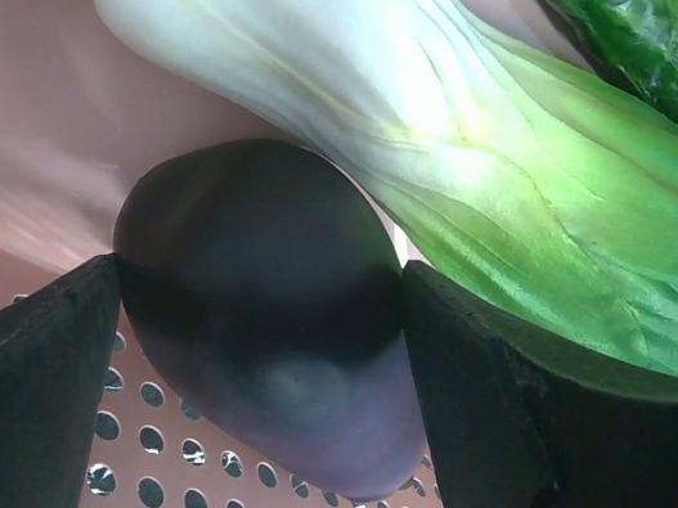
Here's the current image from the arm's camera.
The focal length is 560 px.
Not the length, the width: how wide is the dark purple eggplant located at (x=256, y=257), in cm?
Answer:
6.7 cm
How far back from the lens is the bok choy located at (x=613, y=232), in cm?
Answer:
13.3 cm
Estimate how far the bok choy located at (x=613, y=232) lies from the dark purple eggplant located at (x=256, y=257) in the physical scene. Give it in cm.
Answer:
8.6 cm
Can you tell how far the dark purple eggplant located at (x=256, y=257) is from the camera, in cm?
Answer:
12.8 cm
